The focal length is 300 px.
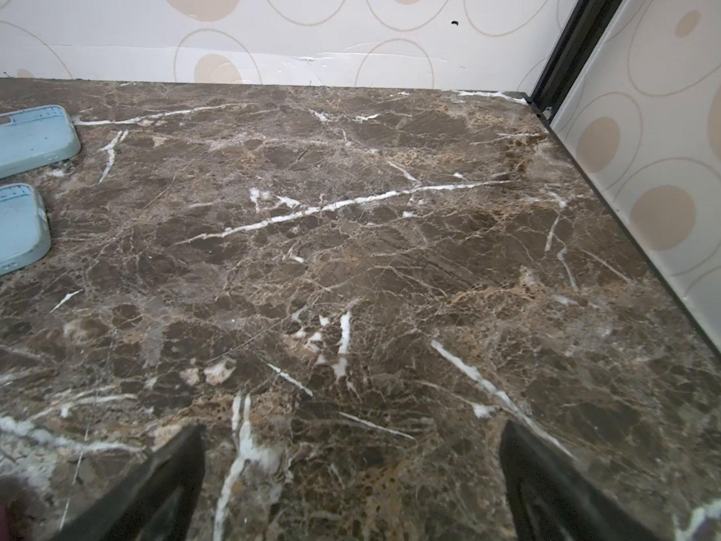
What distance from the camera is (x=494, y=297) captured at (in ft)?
0.672

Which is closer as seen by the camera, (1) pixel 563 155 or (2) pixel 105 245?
(2) pixel 105 245

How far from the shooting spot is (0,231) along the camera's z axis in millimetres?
200

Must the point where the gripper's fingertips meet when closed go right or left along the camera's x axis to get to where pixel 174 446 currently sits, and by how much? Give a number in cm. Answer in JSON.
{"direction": "left", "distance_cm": 4.6}

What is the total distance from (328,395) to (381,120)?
26.3cm

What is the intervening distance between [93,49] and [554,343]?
0.532 m

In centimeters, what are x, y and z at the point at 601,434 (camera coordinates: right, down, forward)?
(12.6, 8.0, 16.2)

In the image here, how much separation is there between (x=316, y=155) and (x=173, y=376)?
7.87 inches

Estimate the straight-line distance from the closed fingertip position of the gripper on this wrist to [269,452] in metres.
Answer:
0.072

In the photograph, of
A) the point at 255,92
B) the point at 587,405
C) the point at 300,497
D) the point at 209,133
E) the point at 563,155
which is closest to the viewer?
the point at 300,497

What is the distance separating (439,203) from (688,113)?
233 millimetres

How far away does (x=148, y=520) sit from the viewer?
0.232ft

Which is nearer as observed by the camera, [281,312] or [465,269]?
[281,312]

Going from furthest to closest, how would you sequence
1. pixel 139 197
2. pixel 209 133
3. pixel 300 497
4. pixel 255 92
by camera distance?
pixel 255 92
pixel 209 133
pixel 139 197
pixel 300 497

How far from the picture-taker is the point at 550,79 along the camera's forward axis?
0.382 metres

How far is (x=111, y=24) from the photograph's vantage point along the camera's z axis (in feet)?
1.061

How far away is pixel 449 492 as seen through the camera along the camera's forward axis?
0.466ft

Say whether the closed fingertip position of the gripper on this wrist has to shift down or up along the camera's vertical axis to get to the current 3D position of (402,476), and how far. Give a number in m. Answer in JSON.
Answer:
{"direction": "down", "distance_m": 0.041}

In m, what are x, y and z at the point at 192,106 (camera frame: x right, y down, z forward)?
(-0.173, -0.158, 0.306)

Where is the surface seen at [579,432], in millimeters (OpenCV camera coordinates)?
(115, 79, 162)

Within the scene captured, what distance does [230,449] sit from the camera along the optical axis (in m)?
0.145

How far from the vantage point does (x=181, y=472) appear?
8.3 cm

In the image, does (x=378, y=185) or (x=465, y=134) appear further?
(x=465, y=134)

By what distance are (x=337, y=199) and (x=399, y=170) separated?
0.068 m

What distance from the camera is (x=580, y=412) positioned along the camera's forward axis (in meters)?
0.168

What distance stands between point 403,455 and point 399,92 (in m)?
0.345

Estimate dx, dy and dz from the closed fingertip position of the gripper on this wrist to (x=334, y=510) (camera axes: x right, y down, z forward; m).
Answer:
(-0.008, 0.050, 0.041)
